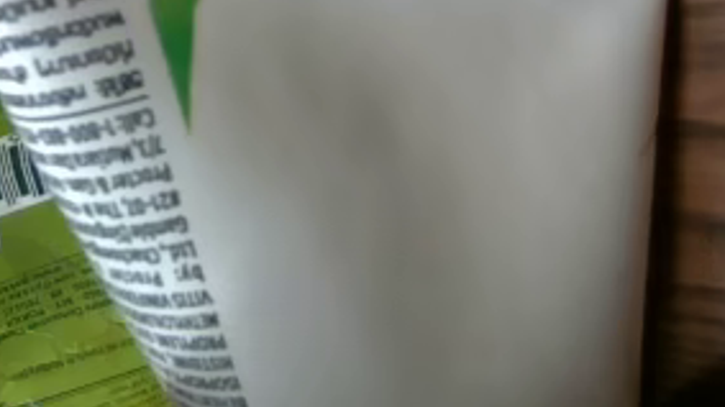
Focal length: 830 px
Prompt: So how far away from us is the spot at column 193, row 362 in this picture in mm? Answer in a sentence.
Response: I'd estimate 65 mm.

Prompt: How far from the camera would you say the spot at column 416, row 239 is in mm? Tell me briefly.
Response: 63 mm.

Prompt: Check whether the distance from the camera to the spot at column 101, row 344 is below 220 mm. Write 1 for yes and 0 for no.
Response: 1

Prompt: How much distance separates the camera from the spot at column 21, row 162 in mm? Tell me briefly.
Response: Around 120 mm.

